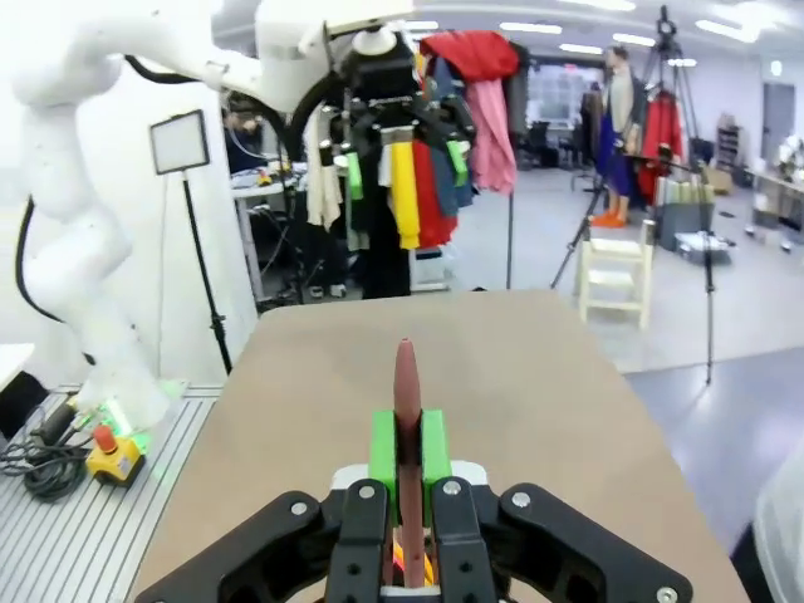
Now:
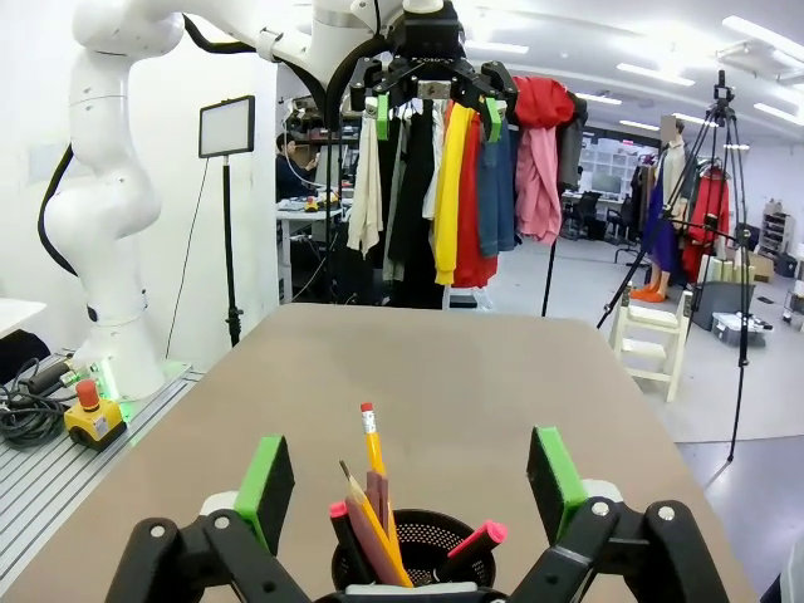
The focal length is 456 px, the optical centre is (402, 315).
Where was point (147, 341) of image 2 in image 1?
[146, 371]
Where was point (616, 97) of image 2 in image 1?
[554, 24]
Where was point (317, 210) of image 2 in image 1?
[271, 183]
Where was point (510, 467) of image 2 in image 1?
[504, 454]
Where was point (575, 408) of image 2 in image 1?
[554, 386]
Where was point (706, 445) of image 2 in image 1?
[683, 370]
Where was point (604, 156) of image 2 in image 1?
[549, 83]
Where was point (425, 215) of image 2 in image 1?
[381, 182]
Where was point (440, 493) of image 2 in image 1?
hidden
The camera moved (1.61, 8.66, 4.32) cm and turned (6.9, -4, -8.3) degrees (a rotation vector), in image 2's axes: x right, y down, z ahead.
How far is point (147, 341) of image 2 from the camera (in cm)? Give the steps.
Same point in image 1: (146, 371)
Lens distortion: too large to triangulate
Depth ~ 74.6 cm
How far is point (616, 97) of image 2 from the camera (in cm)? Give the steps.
Same point in image 1: (554, 24)
Lens distortion: too large to triangulate
Depth ~ 488.0 cm
